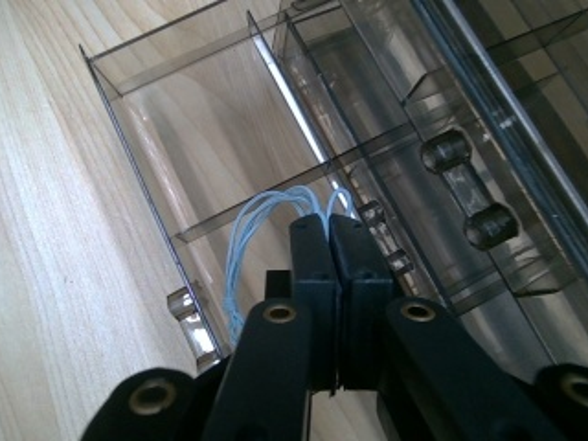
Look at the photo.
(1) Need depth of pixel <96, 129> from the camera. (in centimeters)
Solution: Close to 19.7 centimeters.
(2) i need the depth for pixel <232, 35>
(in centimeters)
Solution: Estimated at 21.9 centimeters.
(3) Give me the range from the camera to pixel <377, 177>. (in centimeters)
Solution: It's about 18.1 centimeters away.
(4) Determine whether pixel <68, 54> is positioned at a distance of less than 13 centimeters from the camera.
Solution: no
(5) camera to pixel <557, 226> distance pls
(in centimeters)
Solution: About 10.0 centimeters from the camera.
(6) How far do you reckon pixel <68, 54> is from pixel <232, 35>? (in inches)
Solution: The distance is about 3.4 inches.
